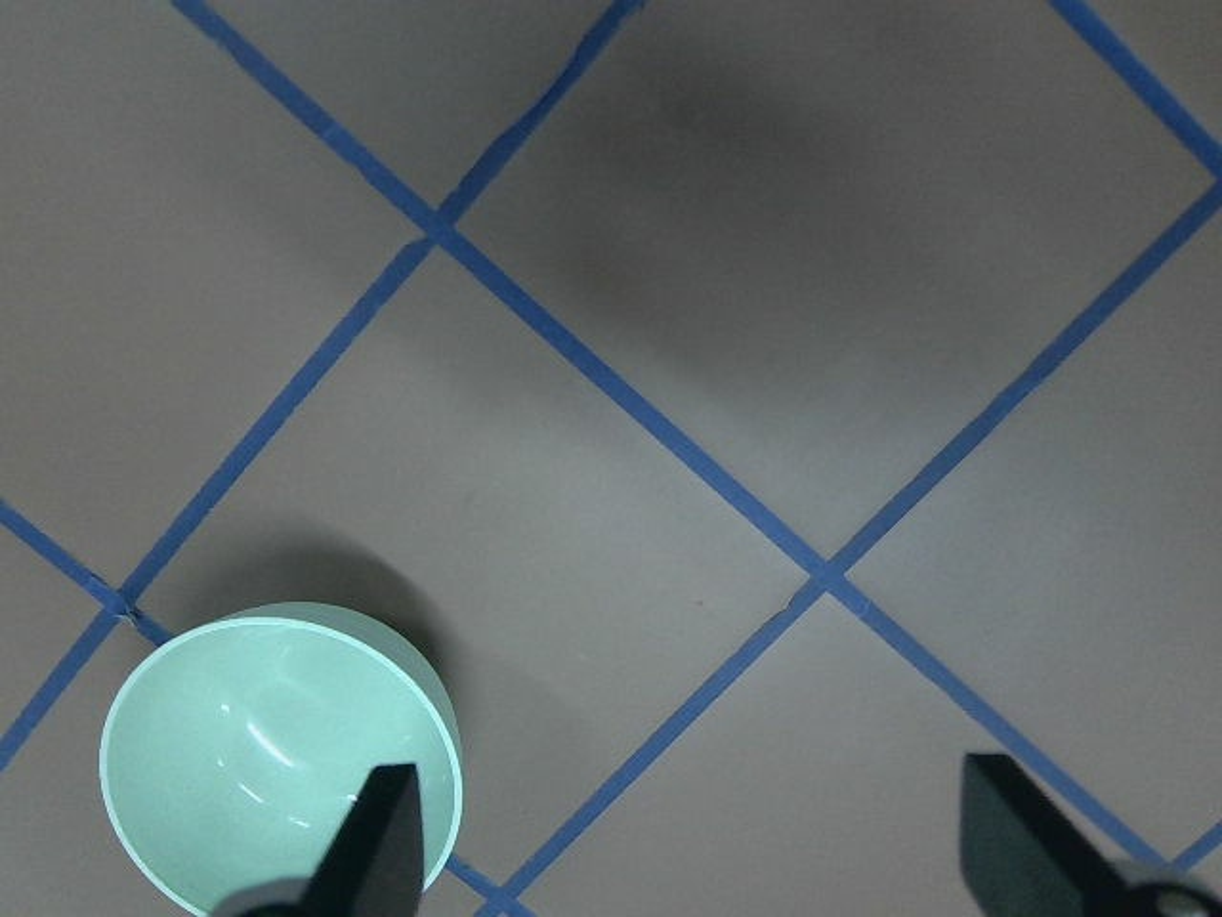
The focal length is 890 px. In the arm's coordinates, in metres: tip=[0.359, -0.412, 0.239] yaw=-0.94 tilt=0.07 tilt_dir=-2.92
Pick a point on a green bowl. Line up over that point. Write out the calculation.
Green bowl: at (243, 736)
Spot straight below the gripper: (663, 495)
Error right in the picture ≈ -0.195 m
Error up in the picture ≈ -0.109 m
Picture right, in the arm's axes = (cos(yaw), sin(yaw)) = (cos(-0.94), sin(-0.94)) = (0.590, -0.808)
Picture up, in the arm's axes = (-sin(yaw), cos(yaw)) = (0.808, 0.590)
Move = error right × picture right + error up × picture up = -0.195 × (0.590, -0.808) + (-0.109) × (0.808, 0.590) = (-0.203, 0.093) m
Target = tip + move = (0.359, -0.412) + (-0.203, 0.093) = (0.156, -0.319) m
Length of the move = √((-0.203)² + 0.093²) = 0.223 m
Lined up before moving (within 0.02 m)? 0.223 ≥ 0.02, so no
